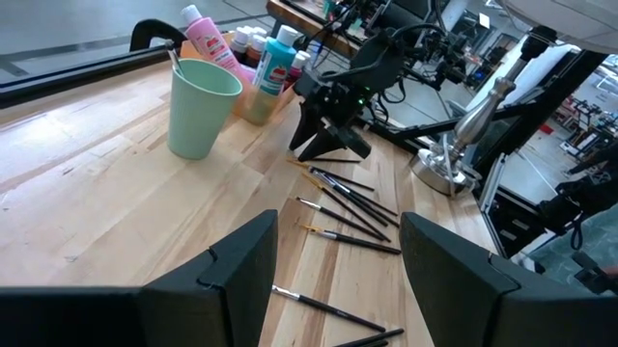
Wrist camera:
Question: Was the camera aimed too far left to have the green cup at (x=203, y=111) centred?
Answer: no

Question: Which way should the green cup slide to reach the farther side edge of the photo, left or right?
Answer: right

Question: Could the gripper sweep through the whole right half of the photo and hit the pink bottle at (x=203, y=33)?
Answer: no

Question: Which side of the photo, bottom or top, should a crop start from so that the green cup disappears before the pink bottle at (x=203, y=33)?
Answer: bottom

